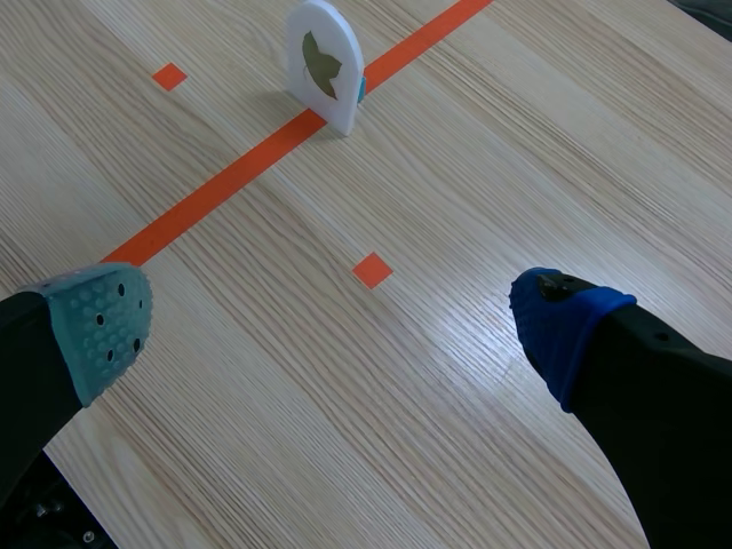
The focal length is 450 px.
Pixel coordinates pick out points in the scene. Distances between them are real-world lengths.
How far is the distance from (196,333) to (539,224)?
0.249 m

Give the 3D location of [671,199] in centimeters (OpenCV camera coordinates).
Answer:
(23.5, -5.7, 34.8)

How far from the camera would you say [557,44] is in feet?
1.283

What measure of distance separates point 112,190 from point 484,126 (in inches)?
10.93

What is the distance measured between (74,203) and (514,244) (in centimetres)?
30.4

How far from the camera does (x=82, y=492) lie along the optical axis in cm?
24.3

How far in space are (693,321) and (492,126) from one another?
0.206m

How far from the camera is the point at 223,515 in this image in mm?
246

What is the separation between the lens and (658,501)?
0.074 m

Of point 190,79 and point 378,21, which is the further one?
point 378,21

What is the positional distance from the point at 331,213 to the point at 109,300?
0.226m

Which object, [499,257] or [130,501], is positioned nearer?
[130,501]

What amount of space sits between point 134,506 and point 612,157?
0.408 m

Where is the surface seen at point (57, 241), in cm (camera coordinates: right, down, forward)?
(-20.5, -1.9, 28.7)

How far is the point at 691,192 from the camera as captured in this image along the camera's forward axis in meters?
0.352

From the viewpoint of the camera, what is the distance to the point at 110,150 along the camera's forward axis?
313 millimetres

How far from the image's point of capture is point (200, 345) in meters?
0.276

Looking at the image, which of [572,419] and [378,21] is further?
[378,21]

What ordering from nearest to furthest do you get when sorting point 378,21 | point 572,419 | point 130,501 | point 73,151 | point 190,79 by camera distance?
point 130,501 < point 572,419 < point 73,151 < point 190,79 < point 378,21

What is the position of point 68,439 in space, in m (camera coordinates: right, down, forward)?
(-0.173, 0.095, 0.250)

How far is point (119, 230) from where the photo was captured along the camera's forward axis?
0.294m

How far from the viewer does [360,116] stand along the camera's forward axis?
34.5 cm

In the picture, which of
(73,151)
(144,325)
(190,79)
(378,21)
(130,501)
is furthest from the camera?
(378,21)
